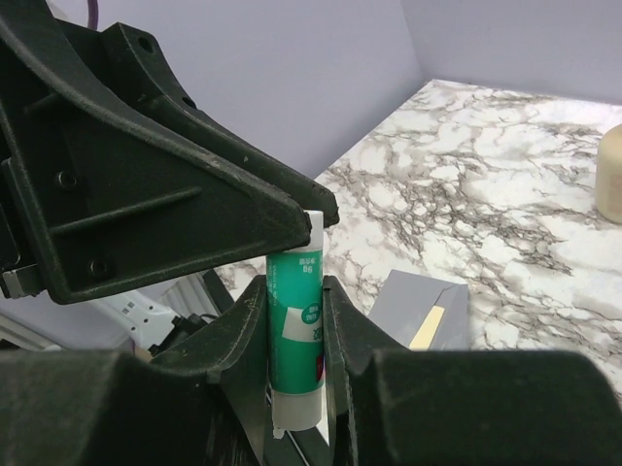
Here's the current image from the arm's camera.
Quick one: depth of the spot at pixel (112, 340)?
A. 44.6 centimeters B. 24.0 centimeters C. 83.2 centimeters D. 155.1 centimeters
C
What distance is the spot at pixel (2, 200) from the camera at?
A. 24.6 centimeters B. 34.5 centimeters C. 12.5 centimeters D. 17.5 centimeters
C
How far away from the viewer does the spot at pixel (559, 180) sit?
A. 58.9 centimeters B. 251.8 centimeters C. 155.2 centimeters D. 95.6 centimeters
A
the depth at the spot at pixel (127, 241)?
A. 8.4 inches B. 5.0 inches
B
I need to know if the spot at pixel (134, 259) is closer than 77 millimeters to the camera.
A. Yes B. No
B
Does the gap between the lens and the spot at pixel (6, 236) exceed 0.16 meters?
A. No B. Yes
A
